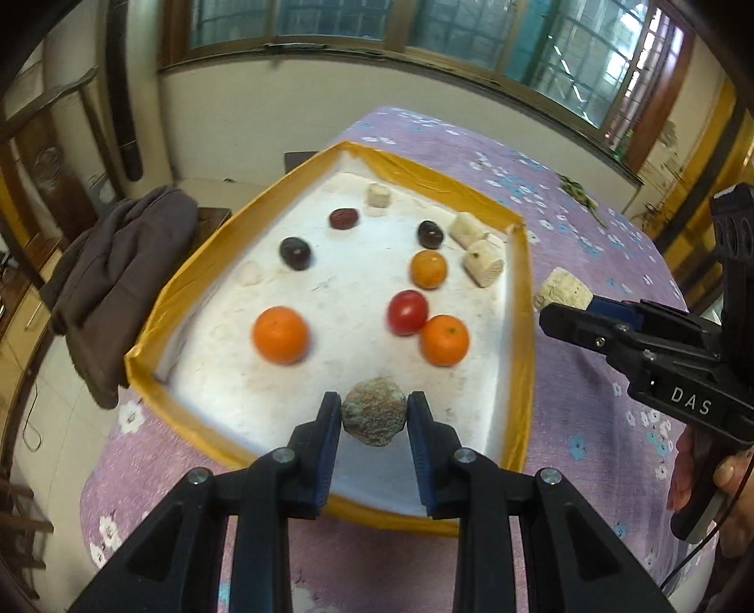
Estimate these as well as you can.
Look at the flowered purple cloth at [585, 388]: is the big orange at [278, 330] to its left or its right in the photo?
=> Left.
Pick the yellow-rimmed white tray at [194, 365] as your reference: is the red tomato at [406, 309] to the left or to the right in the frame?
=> Right.
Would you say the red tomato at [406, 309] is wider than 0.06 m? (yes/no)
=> No.
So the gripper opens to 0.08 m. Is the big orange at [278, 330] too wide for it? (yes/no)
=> No.
